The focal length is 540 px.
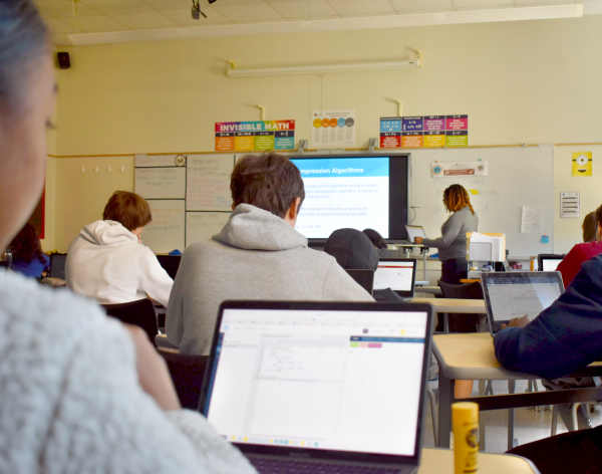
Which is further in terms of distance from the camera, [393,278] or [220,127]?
[220,127]

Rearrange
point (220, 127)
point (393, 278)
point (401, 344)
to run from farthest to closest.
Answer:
point (220, 127)
point (393, 278)
point (401, 344)

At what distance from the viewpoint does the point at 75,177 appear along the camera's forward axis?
6754 mm

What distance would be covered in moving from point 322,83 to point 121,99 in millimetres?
2507

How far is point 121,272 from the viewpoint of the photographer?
8.54 feet

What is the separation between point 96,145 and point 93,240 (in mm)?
4487

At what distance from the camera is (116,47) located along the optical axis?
21.7 ft

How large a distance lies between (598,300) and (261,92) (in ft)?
17.3

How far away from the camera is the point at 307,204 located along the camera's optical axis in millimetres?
6027

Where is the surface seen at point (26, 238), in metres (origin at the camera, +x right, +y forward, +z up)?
(-1.99, 3.90, -0.01)

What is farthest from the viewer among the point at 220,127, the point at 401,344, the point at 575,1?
the point at 220,127

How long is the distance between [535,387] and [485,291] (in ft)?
4.58

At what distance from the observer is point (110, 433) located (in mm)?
212

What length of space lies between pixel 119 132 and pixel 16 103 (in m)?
6.73

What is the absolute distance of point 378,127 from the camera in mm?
5906

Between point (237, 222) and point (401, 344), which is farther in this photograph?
point (237, 222)

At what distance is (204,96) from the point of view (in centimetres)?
634

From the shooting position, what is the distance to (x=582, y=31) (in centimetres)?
553

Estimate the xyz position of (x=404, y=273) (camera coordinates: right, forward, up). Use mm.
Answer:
(714, 3699, -252)

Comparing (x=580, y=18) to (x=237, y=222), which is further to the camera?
(x=580, y=18)

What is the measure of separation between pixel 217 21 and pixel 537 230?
13.6 feet

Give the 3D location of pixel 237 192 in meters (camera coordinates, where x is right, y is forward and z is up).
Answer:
(-0.20, 1.72, 0.14)

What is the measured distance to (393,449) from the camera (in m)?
0.72
